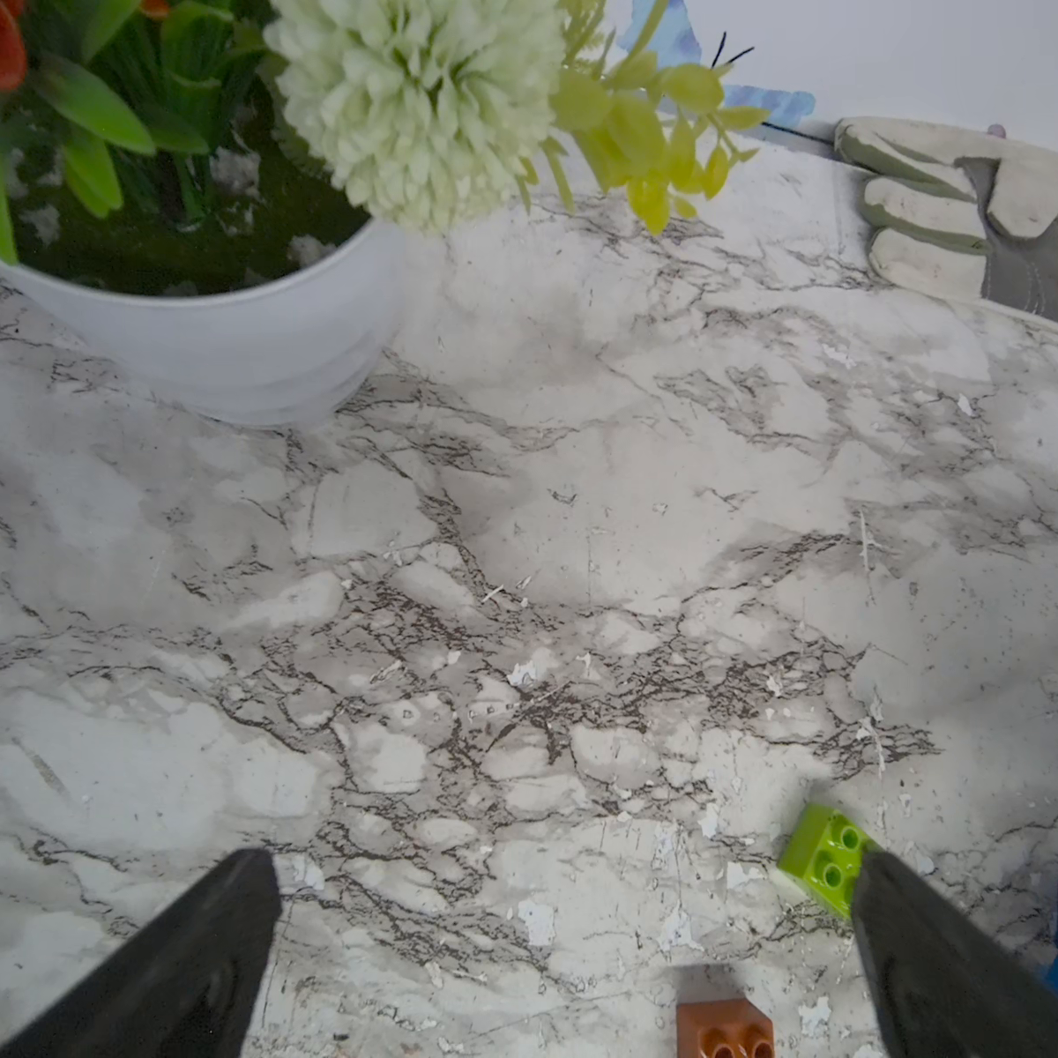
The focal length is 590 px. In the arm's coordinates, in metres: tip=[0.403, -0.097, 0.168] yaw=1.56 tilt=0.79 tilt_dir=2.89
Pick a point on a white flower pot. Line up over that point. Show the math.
White flower pot: at (261, 354)
Spot straight below the gripper: (465, 789)
Error right in the picture ≈ -0.071 m
Error up in the picture ≈ 0.117 m
Picture right, in the arm's axes = (cos(yaw), sin(yaw)) = (cos(1.56), sin(1.56)) = (0.011, 1.000)
Picture up, in the arm's axes = (-sin(yaw), cos(yaw)) = (-1.000, 0.011)
Move = error right · picture right + error up · picture up = -0.071 · (0.011, 1.000) + 0.117 · (-1.000, 0.011) = (-0.118, -0.070) m
Target = tip + move = (0.403, -0.097) + (-0.118, -0.070) = (0.285, -0.167) m
Distance to move = √((-0.118)² + (-0.070)²) = 0.137 m
Lined up to begin with (within 0.02 m)? 0.137 ≥ 0.02, so no
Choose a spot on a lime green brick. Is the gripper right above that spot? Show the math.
Lime green brick: at (820, 861)
Spot straight below the gripper: (465, 789)
Error right in the picture ≈ 0.143 m
Error up in the picture ≈ -0.026 m
Picture right, in the arm's axes = (cos(yaw), sin(yaw)) = (cos(1.56), sin(1.56)) = (0.011, 1.000)
Picture up, in the arm's axes = (-sin(yaw), cos(yaw)) = (-1.000, 0.011)
Move = error right · picture right + error up · picture up = 0.143 · (0.011, 1.000) + (-0.026) · (-1.000, 0.011) = (0.028, 0.143) m
Target = tip + move = (0.403, -0.097) + (0.028, 0.143) = (0.431, 0.046) m
Distance to move = √(0.028² + 0.143²) = 0.146 m
Lined up (within 0.02 m)? 0.146 ≥ 0.02, so no
